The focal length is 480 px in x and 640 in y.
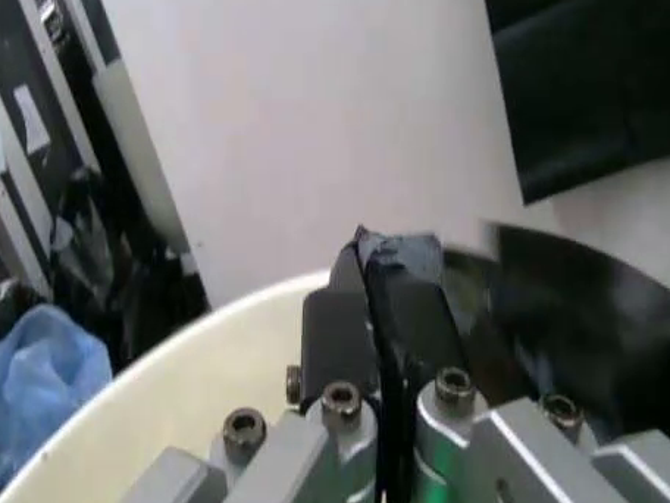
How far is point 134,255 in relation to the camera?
109.6 cm

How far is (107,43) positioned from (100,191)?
478 mm

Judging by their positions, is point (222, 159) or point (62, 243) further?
point (62, 243)

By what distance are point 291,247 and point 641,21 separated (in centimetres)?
45.6

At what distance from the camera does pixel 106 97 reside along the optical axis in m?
1.108

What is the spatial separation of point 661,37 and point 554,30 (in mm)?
67

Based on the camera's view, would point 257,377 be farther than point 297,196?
No

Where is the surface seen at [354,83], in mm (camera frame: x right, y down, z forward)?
(21, -140, 536)

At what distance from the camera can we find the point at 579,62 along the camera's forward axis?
0.364 m

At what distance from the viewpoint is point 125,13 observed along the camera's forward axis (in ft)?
2.387

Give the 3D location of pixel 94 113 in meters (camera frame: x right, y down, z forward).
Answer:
(-0.632, -0.271, 1.230)

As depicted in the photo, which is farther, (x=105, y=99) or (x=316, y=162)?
(x=105, y=99)

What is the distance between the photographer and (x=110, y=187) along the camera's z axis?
1.079 m

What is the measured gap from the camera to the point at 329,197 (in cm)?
61.3

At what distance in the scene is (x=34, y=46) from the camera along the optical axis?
3.536 ft

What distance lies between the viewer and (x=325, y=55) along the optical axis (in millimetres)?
546

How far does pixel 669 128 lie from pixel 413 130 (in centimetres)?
22.5

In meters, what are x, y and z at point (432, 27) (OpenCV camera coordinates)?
(0.093, -0.161, 0.467)

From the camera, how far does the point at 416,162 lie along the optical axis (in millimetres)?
524

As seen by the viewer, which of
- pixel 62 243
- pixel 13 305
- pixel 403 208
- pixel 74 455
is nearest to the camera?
pixel 74 455

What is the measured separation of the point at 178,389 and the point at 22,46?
1061 millimetres

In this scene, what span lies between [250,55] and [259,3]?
53 mm

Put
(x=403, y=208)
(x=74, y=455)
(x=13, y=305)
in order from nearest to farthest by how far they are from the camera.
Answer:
1. (x=74, y=455)
2. (x=403, y=208)
3. (x=13, y=305)
